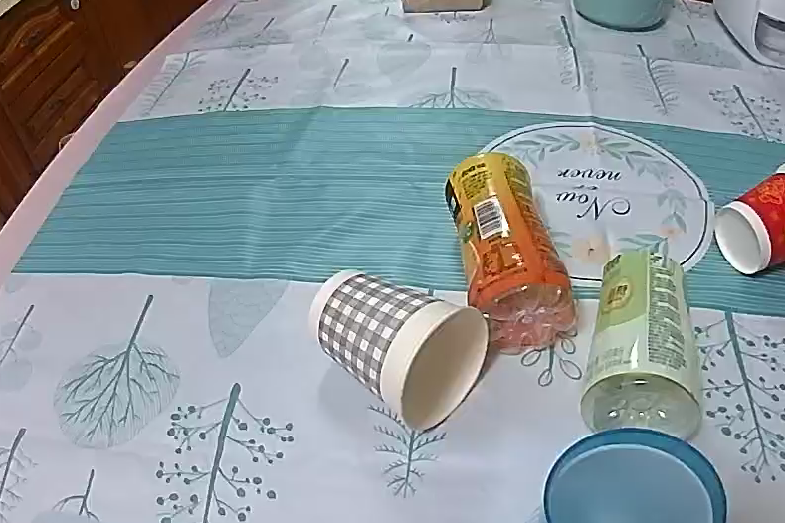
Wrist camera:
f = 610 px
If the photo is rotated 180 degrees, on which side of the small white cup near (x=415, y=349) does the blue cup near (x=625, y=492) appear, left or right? left
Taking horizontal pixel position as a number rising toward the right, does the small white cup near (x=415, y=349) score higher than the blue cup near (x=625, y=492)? no
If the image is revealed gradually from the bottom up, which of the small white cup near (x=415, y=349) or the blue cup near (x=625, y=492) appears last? the small white cup
